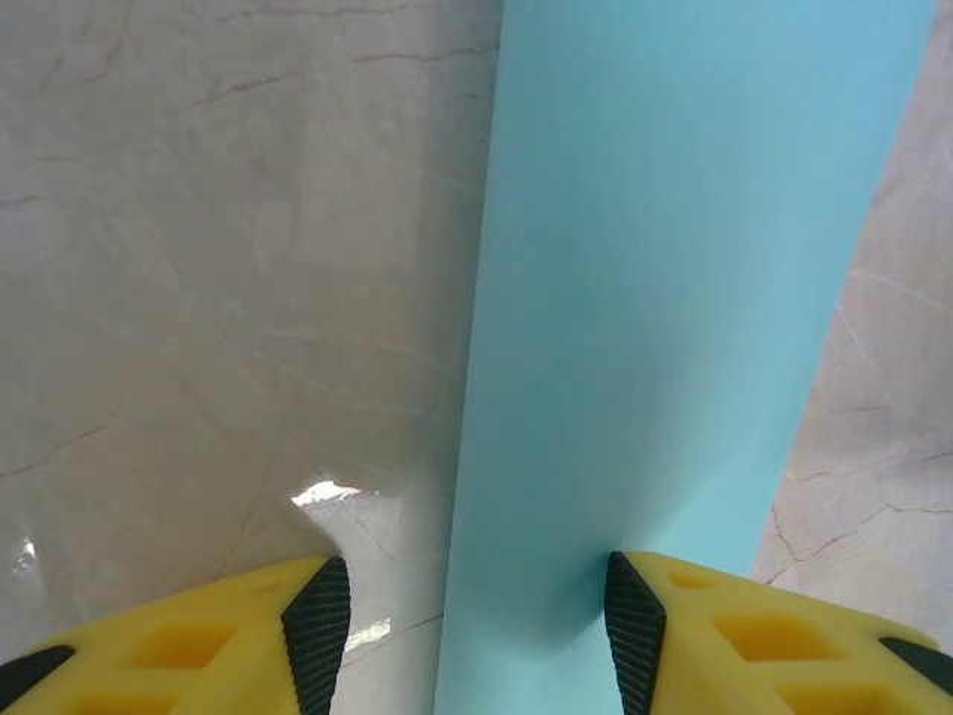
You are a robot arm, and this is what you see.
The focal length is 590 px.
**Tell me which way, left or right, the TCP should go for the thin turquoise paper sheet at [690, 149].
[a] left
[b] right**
b

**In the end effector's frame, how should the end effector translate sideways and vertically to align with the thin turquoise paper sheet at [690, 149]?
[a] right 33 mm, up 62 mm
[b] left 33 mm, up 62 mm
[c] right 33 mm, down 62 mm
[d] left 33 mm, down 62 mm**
a

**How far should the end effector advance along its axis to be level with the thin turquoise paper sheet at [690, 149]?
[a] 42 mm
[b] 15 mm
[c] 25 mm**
c

